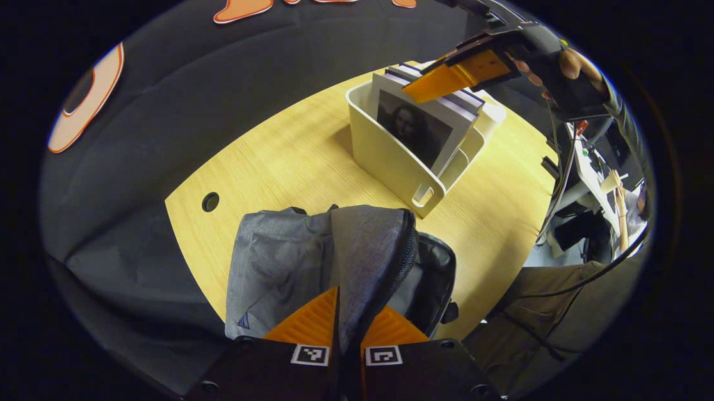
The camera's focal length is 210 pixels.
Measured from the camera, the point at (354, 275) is 12.2 centimetres away.
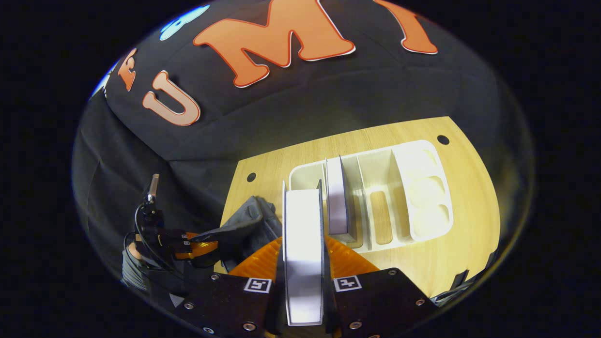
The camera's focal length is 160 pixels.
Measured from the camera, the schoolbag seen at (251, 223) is 38.5 centimetres away.
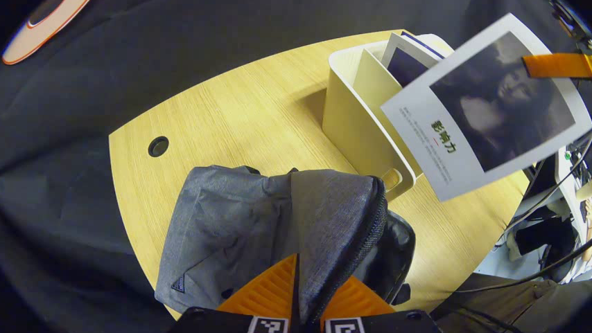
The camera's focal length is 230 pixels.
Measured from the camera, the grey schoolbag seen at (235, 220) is 33.7 centimetres away.
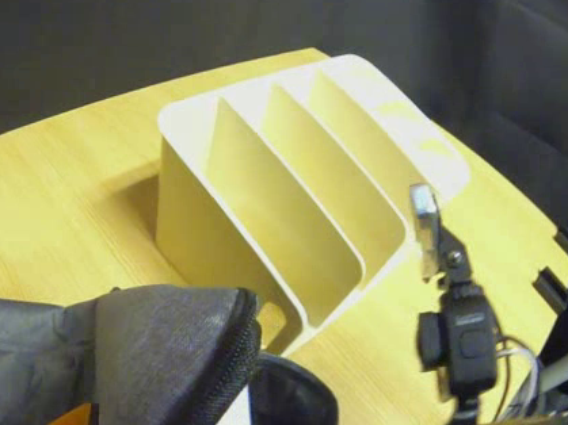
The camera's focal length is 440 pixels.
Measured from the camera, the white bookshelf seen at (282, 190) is 42.1 centimetres away.
